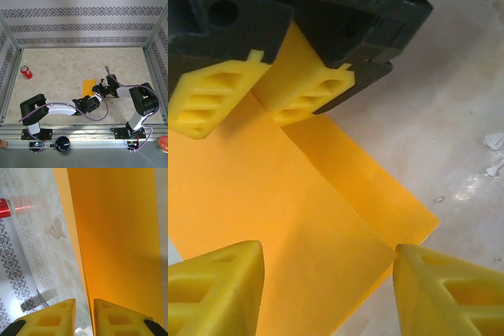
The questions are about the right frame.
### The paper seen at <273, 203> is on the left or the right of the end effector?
Left.

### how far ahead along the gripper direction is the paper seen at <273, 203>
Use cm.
Roughly 2.0cm.

